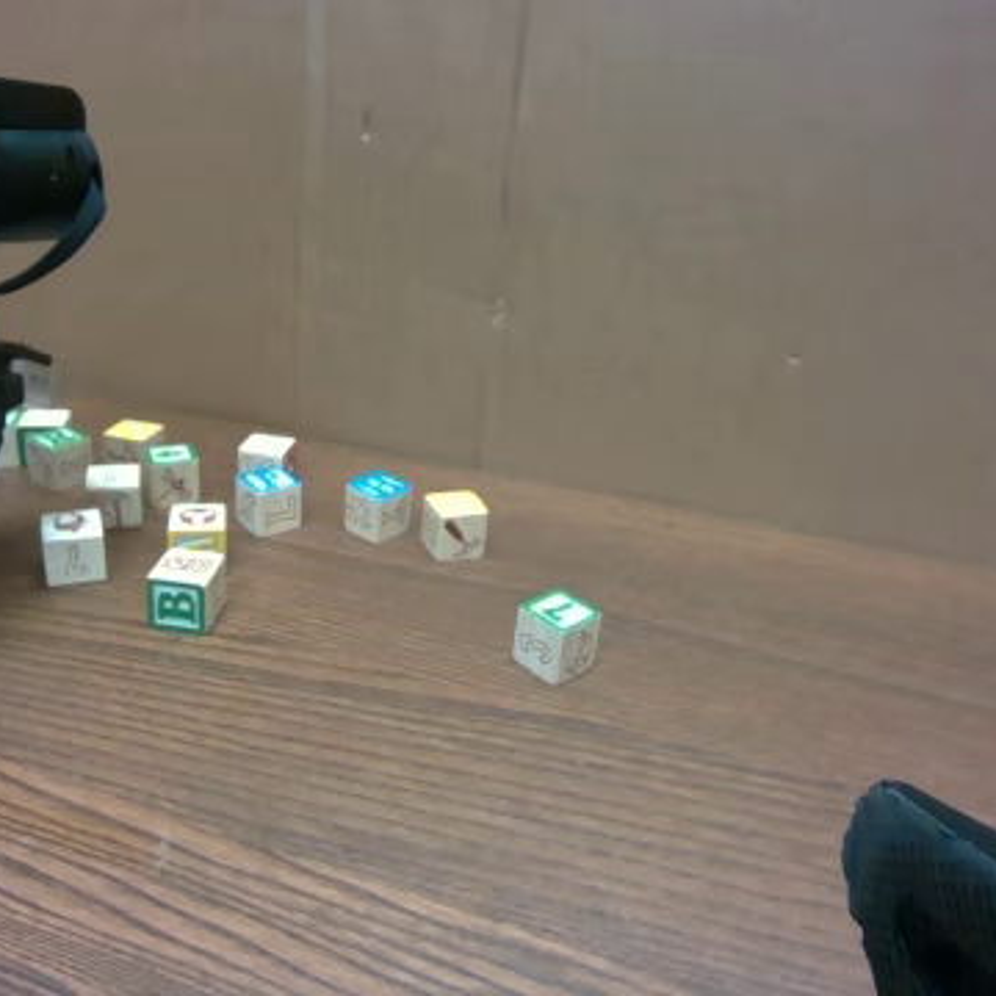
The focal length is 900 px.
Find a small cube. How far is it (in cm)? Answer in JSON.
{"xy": [557, 621], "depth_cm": 41.8}
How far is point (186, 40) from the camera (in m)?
0.615
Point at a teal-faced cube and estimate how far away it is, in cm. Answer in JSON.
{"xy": [380, 496], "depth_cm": 53.0}
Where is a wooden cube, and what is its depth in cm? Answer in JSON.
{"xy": [73, 529], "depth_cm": 47.1}
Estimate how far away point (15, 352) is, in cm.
43.6
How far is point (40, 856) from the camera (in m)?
0.315
